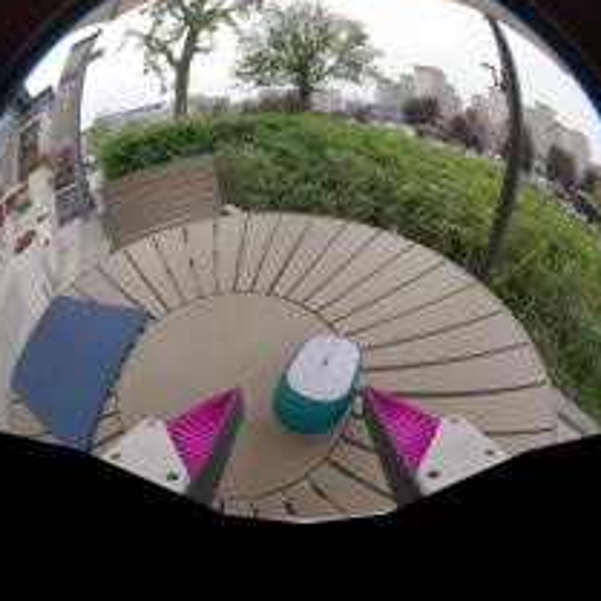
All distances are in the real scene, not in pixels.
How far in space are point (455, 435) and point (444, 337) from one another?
0.204 metres

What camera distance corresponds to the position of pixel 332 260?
1.240 ft

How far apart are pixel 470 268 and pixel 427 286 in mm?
1188

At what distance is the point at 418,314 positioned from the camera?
289 mm

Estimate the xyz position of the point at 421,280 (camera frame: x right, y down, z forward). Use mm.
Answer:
(180, -29, 344)

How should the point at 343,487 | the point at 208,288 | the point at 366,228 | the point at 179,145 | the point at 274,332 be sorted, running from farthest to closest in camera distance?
the point at 179,145, the point at 366,228, the point at 208,288, the point at 274,332, the point at 343,487

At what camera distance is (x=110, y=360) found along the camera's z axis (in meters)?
0.210

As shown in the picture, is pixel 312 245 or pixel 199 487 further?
pixel 312 245

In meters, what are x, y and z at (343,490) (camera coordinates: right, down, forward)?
(0.031, 0.140, 0.143)

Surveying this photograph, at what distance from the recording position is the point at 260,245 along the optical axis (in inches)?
16.15

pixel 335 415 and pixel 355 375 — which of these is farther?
pixel 355 375

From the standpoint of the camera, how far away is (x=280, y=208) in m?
2.155

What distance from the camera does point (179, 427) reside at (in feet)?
0.330

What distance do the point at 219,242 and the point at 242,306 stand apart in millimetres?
178

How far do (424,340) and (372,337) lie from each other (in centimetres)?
6.2

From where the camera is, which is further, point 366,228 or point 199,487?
point 366,228

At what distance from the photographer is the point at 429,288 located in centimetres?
33.0

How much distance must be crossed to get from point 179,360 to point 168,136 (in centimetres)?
328.2

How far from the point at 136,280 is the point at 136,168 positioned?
9.797 feet

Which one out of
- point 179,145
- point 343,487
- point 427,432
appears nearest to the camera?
point 427,432

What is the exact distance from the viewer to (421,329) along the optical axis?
0.884 ft

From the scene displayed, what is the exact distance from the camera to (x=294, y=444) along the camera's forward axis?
17.3cm

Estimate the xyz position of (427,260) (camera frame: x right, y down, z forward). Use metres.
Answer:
(0.217, -0.069, 0.390)
